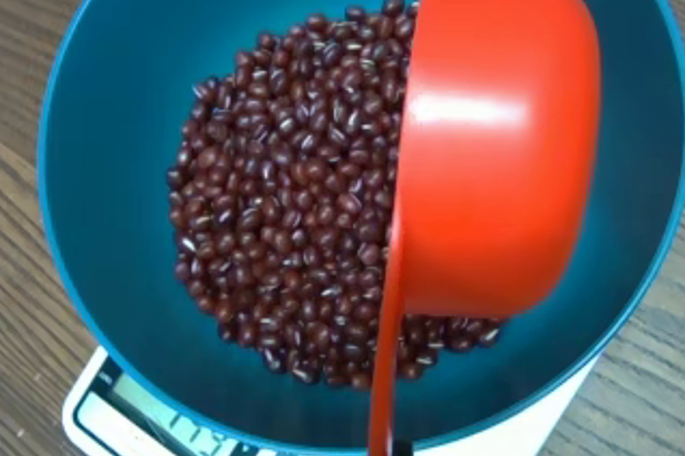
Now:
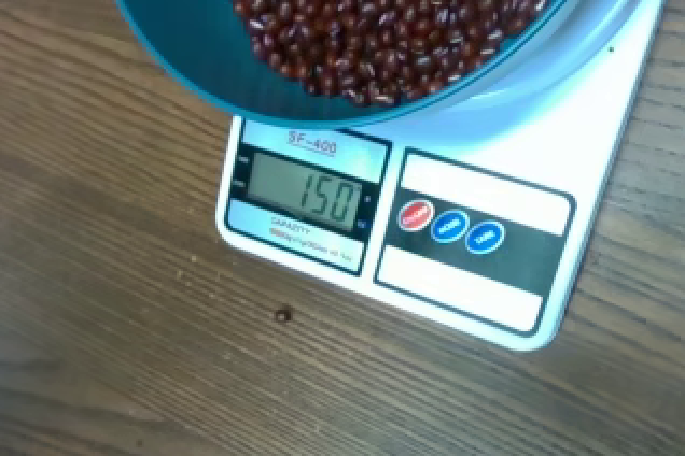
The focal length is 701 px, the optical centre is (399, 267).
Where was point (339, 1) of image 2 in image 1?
[287, 255]
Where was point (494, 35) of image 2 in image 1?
[435, 345]
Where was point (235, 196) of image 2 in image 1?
[96, 390]
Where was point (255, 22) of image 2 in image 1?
[188, 240]
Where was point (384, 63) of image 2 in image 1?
[314, 336]
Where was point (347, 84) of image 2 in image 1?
[267, 344]
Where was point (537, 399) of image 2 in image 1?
out of view
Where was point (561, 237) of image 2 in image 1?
out of view
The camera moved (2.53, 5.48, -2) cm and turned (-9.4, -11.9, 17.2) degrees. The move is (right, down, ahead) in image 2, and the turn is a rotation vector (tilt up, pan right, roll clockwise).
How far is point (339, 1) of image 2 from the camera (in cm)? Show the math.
Same point in image 1: (287, 255)
Lens distortion: small
With the camera's turn undone = (287, 255) rotated by (9.4, 11.9, -17.2) degrees = (415, 153)
Parallax in y = 153 − 1 = 152 px
Pixels from centre = 153 − 267 = -114 px
Depth = (focal length × move down − pixels from centre × move ahead) ÷ parallax = (701 × 5.48 − (-114) × (-2)) ÷ 152 = (3841.48 − 228) ÷ 152 = 3613.48 ÷ 152 = 23.8 cm
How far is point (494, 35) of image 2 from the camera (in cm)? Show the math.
Same point in image 1: (435, 345)
Lens distortion: small
With the camera's turn undone = (435, 345) rotated by (9.4, 11.9, -17.2) degrees = (587, 195)
Parallax in y = 195 − 35 = 160 px
Pixels from centre = 195 − 267 = -72 px
Depth = (focal length × move down − pixels from centre × move ahead) ÷ parallax = (701 × 5.48 − (-72) × (-2)) ÷ 160 = (3841.48 − 144) ÷ 160 = 3697.48 ÷ 160 = 23.1 cm
